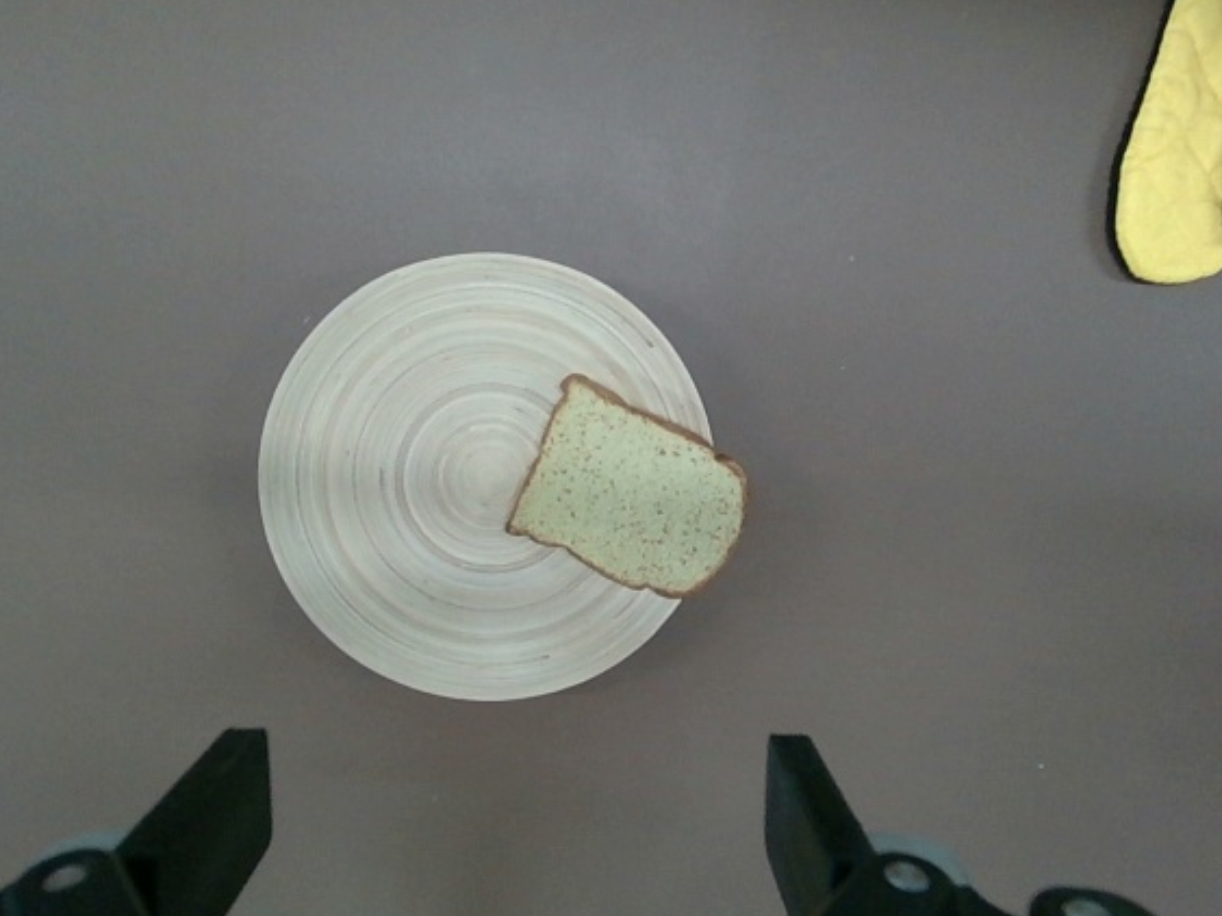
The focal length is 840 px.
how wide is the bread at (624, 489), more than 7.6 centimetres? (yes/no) Yes.
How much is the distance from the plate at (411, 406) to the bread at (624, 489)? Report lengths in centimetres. 15.4 centimetres or so.
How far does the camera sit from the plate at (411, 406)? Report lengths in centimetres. 56.8 centimetres, roughly.
